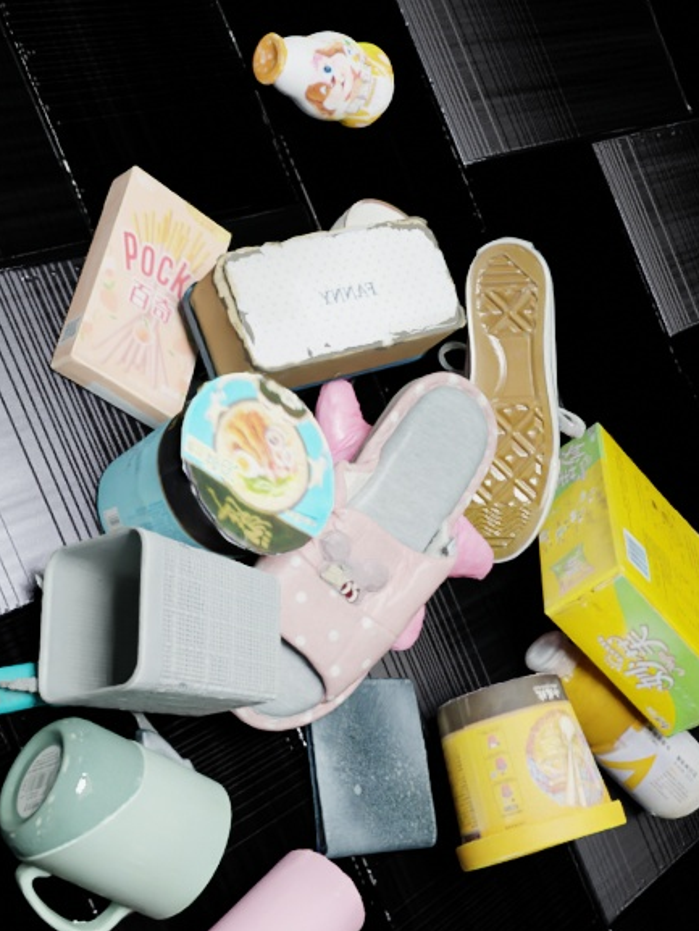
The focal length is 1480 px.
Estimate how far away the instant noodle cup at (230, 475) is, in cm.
89.8
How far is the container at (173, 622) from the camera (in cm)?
85.0
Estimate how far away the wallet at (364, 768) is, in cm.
100.3
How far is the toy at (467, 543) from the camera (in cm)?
104.0
